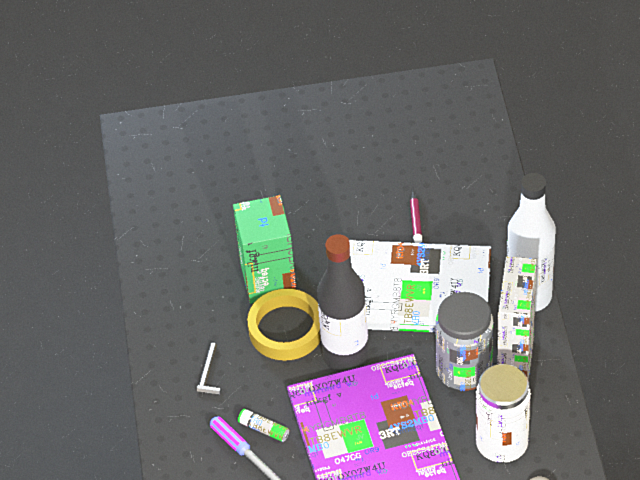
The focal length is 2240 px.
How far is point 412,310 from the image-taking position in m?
2.92

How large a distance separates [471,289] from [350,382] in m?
0.21

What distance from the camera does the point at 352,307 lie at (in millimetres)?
2776

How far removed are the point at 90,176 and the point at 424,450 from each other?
1.31m

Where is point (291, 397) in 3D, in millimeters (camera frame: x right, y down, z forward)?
(-36, 200, 2844)

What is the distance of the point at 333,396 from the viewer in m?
2.84

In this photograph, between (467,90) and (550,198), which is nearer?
(467,90)

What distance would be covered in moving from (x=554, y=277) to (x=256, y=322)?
0.95 meters

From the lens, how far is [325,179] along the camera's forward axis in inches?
121.33

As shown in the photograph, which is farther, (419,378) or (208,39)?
(208,39)

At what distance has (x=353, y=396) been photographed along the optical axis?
9.313 ft

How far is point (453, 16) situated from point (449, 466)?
152.1 cm

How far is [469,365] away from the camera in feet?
9.20

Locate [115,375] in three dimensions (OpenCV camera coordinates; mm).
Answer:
(-335, 222, 3662)

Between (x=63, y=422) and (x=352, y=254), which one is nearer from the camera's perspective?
(x=352, y=254)

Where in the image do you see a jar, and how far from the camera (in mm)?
(502,413), 2696 mm

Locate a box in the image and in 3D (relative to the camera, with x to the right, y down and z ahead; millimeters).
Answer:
(264, 246), at (-71, 8, 2868)

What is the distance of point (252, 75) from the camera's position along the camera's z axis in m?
4.05

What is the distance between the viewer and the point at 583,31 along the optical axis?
13.386 ft
